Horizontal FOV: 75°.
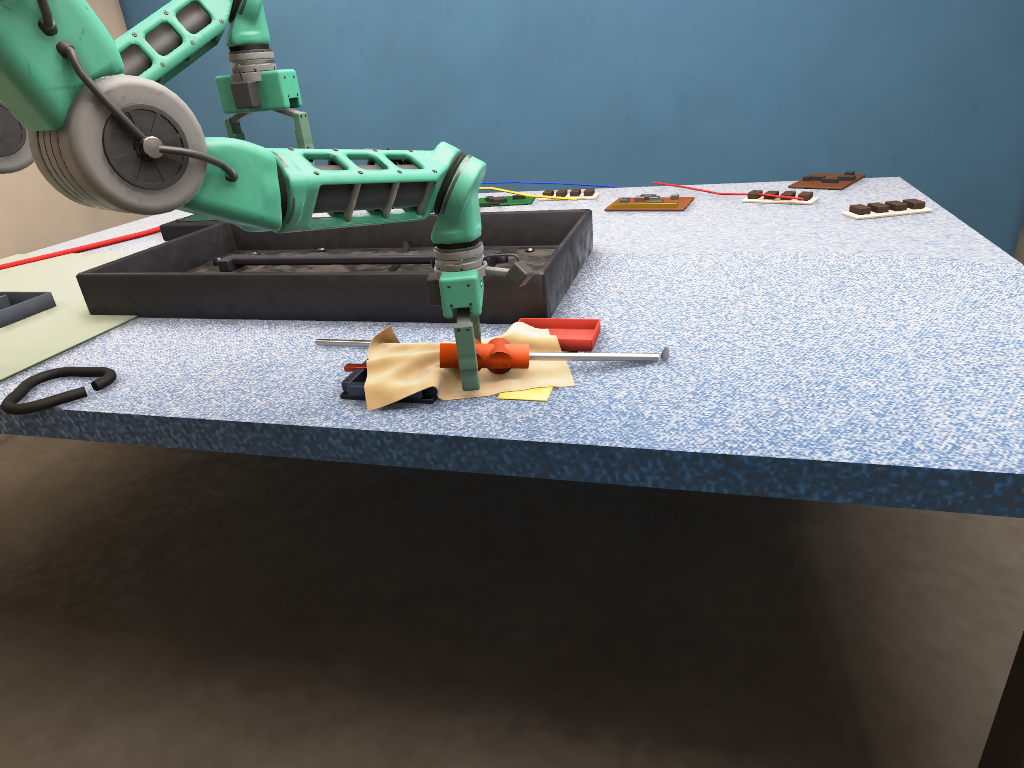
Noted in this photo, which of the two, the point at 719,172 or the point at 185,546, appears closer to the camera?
the point at 185,546

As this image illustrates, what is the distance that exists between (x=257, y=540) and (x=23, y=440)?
4.373 feet

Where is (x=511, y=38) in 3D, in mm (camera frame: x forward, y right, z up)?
(2557, -2, 1329)

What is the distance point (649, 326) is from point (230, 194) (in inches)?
26.09

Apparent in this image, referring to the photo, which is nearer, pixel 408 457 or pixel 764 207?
pixel 408 457

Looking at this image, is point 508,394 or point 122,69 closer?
point 122,69

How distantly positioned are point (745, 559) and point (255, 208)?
4.570 feet

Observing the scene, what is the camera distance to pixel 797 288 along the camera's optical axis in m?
1.15

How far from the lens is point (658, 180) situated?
2.64 m

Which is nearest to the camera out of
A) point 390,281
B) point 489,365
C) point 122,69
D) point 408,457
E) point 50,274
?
point 122,69

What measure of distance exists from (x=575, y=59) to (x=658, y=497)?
5.593ft

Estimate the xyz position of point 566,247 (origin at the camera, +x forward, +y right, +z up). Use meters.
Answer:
(1.204, 0.099, 0.247)

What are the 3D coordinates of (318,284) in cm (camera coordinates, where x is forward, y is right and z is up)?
(116.5, -33.9, 17.4)

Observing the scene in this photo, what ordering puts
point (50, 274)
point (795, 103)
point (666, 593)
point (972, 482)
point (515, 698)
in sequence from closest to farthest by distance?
point (972, 482)
point (515, 698)
point (666, 593)
point (50, 274)
point (795, 103)

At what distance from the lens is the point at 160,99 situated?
0.50 meters

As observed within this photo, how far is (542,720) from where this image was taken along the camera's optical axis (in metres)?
1.24

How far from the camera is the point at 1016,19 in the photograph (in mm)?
2138

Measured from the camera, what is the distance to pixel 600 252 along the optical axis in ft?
4.80

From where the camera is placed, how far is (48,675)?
144.4 cm

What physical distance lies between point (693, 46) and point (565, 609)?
6.659ft

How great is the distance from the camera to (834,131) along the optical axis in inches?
94.81

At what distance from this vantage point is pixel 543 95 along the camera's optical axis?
2.62 metres

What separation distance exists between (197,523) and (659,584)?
1301 mm
